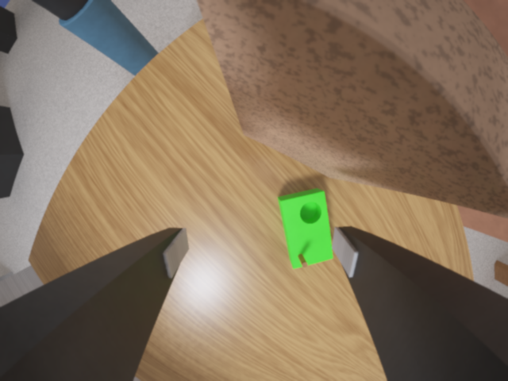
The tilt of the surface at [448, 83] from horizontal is 0 degrees.
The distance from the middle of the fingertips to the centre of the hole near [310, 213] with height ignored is 5.1 cm.
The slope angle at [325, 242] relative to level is 0 degrees.
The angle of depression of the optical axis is 83 degrees.
